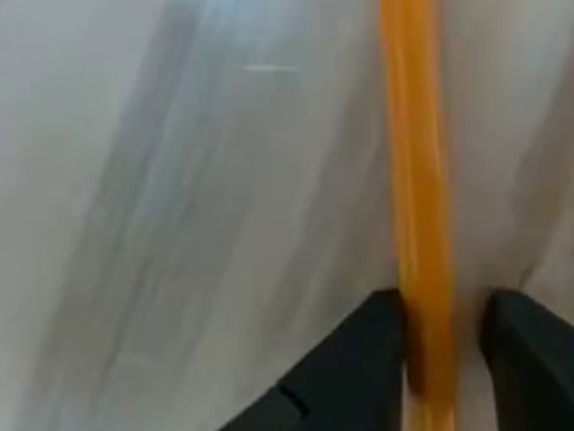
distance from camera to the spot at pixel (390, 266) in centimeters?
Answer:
around 9.8 cm
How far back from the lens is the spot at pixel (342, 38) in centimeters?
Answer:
around 9.0 cm
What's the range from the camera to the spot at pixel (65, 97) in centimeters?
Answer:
around 9.5 cm
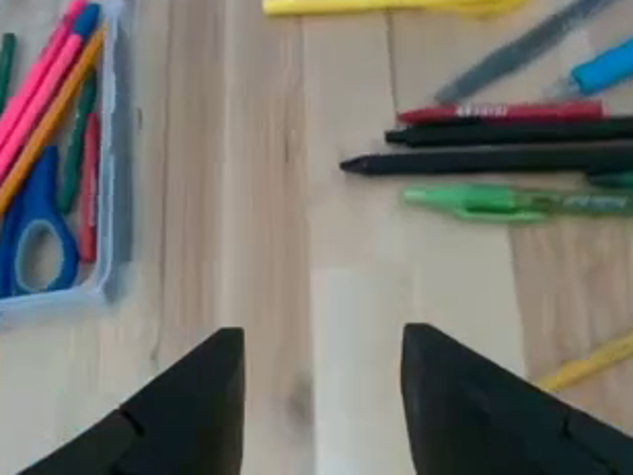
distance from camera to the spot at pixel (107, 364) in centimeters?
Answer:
around 31.8 cm
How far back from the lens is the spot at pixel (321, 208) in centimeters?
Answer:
around 31.8 cm
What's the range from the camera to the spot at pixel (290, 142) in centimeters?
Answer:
around 33.4 cm
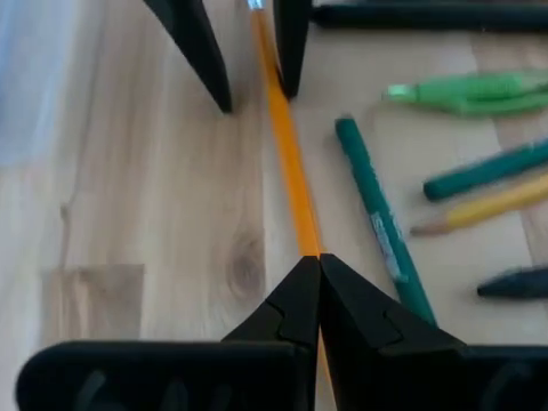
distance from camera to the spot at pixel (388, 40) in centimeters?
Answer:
around 15.4 cm
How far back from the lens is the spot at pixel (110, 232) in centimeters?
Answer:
around 13.9 cm
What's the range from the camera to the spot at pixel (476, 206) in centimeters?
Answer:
around 12.0 cm
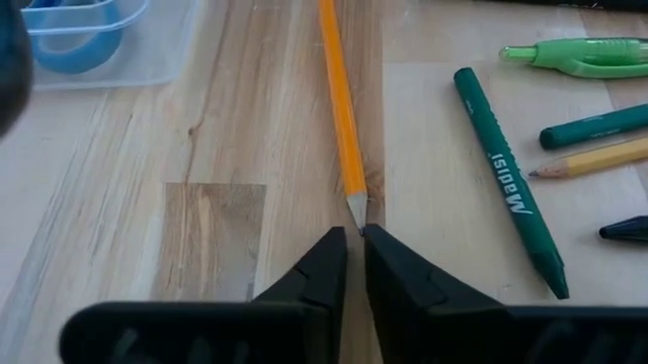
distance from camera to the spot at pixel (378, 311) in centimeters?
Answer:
around 8.5 cm
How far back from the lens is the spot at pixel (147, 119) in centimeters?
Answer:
around 13.8 cm
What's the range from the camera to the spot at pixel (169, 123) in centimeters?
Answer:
around 13.7 cm
